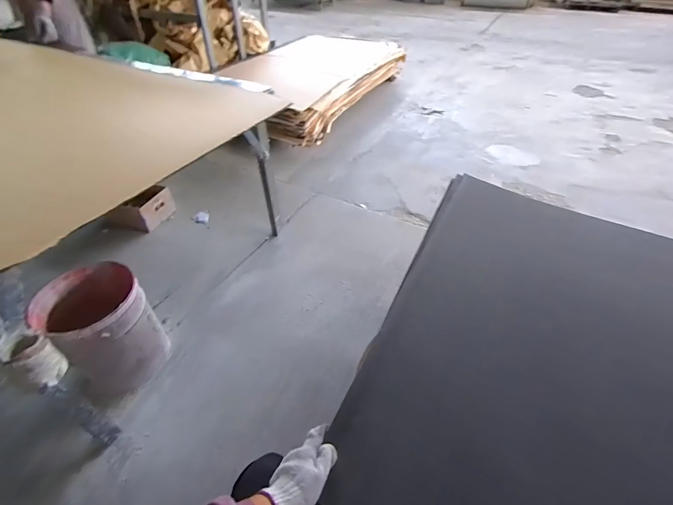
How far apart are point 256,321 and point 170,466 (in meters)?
0.576

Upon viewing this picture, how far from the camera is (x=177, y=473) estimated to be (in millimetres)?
1104

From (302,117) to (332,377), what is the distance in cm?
204.9

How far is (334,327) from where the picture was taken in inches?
59.60

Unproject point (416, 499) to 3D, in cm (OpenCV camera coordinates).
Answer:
(12.7, 39.6, 53.8)

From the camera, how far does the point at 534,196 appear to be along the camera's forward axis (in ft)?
7.825

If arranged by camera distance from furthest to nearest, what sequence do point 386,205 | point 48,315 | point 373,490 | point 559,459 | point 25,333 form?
point 386,205
point 48,315
point 25,333
point 559,459
point 373,490

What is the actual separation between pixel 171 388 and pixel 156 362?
0.409 feet

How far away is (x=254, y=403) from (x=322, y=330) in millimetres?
413

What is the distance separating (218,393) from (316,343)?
1.423 feet

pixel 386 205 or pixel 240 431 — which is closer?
pixel 240 431

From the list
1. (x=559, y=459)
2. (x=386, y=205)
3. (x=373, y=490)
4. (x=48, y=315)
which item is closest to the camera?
(x=373, y=490)

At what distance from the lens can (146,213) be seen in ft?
6.517

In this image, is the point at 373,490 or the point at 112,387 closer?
the point at 373,490

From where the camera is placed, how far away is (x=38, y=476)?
39.96 inches

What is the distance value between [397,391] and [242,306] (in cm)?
104.3

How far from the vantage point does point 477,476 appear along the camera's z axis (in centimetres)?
53.6

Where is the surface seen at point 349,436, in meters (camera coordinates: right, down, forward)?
(0.021, 0.317, 0.577)

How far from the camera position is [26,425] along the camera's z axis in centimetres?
95.7

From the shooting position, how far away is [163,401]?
47.16 inches

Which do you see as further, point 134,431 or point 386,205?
point 386,205

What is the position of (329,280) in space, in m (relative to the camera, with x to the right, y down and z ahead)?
(-0.038, 0.139, 1.668)

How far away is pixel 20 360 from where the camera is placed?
789 millimetres
